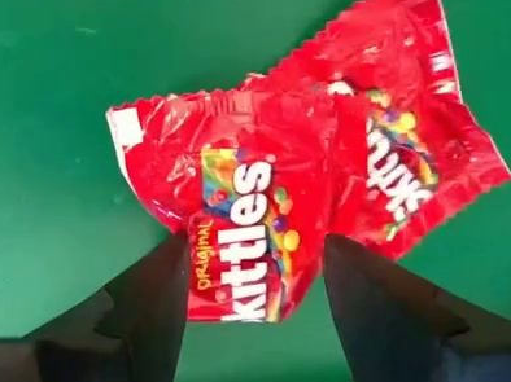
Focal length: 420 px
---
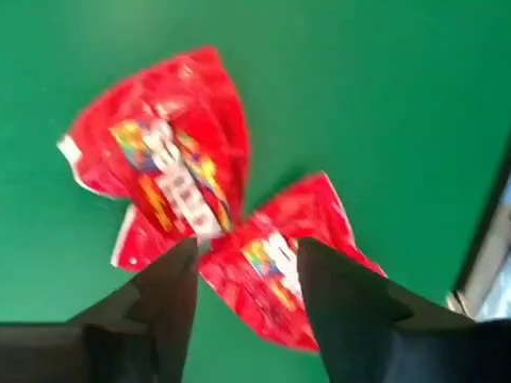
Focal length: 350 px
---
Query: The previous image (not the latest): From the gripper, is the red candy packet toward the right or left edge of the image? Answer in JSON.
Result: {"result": "right"}
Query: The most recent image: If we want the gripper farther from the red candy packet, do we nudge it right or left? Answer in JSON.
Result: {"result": "right"}
